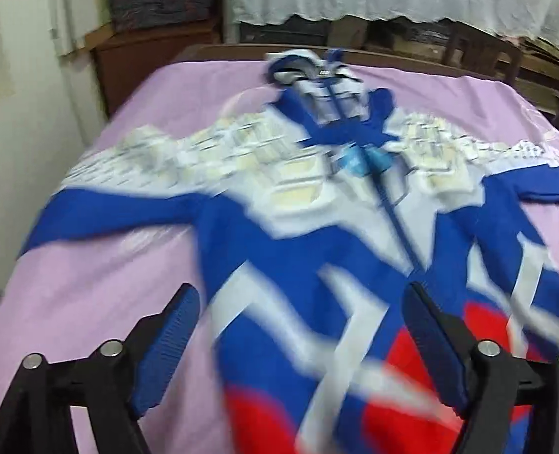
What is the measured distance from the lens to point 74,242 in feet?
0.779

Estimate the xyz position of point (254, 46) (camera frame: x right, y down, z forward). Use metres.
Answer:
(-0.065, -0.421, 0.628)

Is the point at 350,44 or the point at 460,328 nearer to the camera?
the point at 460,328

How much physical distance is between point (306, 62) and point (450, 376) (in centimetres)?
45.1

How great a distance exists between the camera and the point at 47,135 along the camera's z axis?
0.927m

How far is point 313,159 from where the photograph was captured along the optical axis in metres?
0.301

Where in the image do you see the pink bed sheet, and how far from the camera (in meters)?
[100,275], 0.218 meters

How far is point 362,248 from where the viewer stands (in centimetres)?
23.4

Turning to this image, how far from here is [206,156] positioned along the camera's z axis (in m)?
0.305

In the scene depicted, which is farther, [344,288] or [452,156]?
[452,156]

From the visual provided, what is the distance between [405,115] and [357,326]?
30.7 centimetres

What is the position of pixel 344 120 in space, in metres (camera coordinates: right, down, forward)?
(0.081, -0.132, 0.358)

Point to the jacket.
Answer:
[324, 244]

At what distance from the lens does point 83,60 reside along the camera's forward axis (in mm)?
1019

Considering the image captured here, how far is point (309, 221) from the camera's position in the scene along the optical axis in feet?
0.848

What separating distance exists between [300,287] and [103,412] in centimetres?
16.6

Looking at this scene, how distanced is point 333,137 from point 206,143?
145 mm

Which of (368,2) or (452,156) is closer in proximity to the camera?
(452,156)

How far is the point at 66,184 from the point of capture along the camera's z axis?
28.2 centimetres
